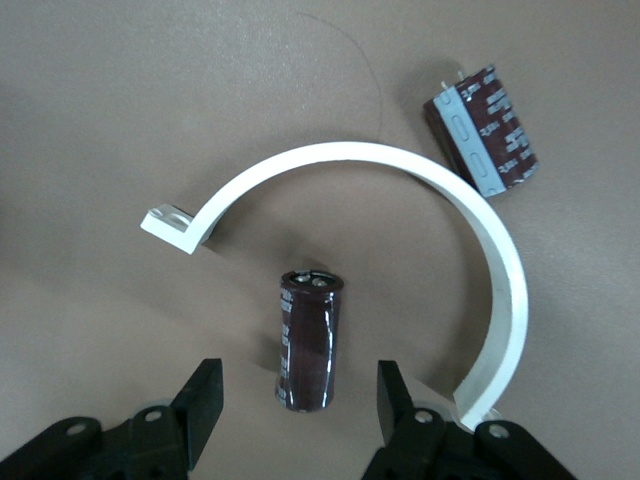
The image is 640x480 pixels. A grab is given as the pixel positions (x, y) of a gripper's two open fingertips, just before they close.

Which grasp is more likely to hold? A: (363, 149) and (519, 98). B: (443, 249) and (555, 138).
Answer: B

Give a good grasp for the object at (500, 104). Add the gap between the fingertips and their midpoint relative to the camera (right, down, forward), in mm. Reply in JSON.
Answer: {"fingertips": [[397, 200], [500, 52]], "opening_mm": 74, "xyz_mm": [54, -50, 169]}

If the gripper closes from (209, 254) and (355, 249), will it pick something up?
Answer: No

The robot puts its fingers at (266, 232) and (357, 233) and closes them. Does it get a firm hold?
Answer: No

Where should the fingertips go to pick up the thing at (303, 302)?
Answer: [[262, 325], [359, 335]]

